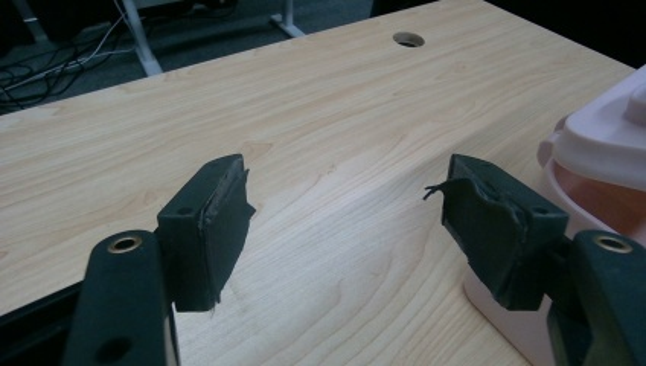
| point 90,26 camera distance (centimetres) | 166 |
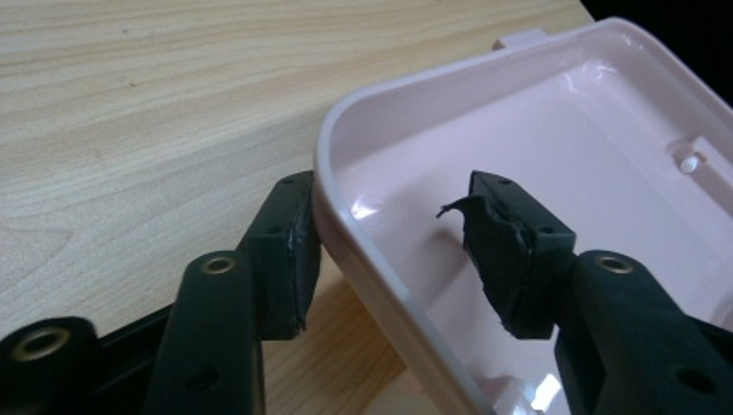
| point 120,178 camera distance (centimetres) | 15 |
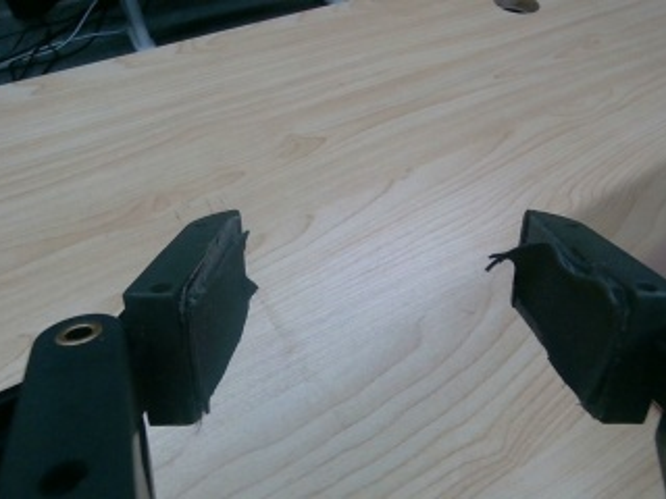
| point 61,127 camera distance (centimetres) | 34 |
